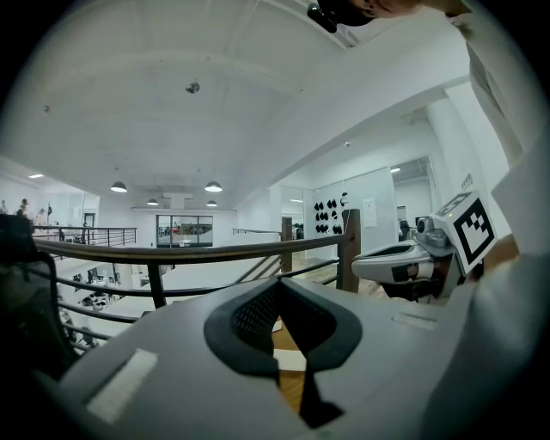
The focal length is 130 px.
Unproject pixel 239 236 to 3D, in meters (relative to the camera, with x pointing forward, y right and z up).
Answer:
(2.279, -0.662, -0.357)

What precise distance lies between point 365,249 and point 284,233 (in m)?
2.069

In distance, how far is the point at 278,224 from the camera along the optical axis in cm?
337.0

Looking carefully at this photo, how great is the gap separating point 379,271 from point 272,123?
3.364 metres

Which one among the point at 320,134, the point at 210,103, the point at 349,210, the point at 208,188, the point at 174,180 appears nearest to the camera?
the point at 349,210

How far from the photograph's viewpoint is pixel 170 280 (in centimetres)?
143.5

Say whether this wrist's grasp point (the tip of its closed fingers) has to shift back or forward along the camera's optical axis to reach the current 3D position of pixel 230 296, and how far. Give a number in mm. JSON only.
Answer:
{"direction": "back", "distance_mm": 39}

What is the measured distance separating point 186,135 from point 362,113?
11.402 ft

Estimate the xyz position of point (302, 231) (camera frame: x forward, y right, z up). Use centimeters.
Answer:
(419.7, 86.6, -47.9)

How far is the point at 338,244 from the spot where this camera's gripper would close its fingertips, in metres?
1.201

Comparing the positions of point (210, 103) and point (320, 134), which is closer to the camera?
point (320, 134)

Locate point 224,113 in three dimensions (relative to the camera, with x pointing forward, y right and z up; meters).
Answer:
(2.151, -1.059, 2.164)

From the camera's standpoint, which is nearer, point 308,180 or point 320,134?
point 320,134

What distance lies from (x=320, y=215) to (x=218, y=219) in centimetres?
425.7

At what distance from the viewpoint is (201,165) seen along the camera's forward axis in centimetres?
370.5

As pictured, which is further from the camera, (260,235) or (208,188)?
(208,188)

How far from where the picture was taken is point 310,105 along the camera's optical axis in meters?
1.592

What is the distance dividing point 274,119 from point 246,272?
10.566 feet

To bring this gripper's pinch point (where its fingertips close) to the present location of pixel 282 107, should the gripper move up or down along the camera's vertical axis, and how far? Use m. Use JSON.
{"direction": "up", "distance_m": 2.313}

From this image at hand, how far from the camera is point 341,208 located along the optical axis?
132.92 inches

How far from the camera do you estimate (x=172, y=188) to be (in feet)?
14.805

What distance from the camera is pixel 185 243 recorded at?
4.977 meters

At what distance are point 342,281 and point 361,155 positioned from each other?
10.120 feet

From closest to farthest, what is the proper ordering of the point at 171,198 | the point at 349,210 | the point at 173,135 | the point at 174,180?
the point at 349,210 < the point at 173,135 < the point at 174,180 < the point at 171,198

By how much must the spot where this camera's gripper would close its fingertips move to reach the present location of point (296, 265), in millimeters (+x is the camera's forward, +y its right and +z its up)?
(3168, 550, -1245)

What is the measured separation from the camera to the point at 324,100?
1.364 m

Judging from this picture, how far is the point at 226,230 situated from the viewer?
5459mm
